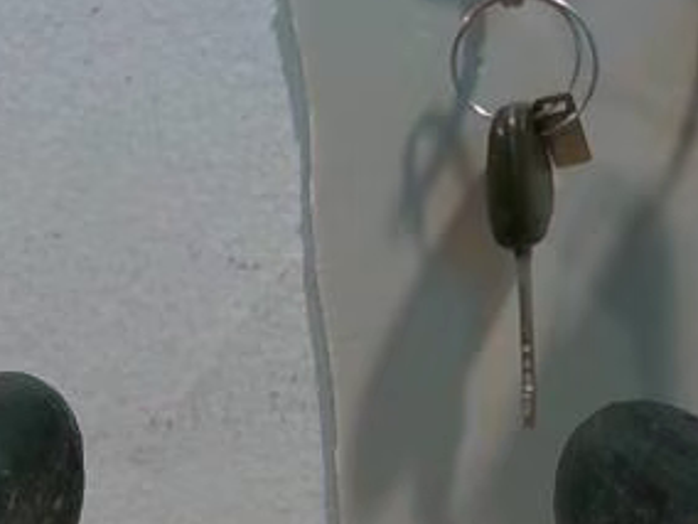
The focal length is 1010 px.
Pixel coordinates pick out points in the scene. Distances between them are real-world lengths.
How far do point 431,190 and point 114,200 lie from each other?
82 mm

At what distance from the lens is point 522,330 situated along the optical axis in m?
0.276

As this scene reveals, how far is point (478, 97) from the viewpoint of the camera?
26.0 cm

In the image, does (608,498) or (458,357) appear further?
(458,357)

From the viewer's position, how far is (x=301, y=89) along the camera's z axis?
0.258 meters

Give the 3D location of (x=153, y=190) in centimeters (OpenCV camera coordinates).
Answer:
(-5.1, -1.8, 25.9)

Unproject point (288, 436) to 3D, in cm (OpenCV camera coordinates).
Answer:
(-1.7, 4.9, 27.9)

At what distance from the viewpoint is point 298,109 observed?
259 mm

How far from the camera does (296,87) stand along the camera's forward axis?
25.8 centimetres

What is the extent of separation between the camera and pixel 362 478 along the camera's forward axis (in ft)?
0.927

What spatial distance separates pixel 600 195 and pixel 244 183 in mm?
92

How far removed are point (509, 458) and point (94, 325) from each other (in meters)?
0.121

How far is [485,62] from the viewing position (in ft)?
0.847

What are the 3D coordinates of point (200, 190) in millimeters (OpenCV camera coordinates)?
(-39, -18, 261)

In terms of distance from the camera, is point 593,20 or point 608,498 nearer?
point 608,498

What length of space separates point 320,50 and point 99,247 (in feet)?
0.248

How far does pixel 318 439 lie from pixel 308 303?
0.130 feet

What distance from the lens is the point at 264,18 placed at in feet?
0.832

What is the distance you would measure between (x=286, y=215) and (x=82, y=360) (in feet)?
0.222

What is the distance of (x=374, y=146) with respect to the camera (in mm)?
261
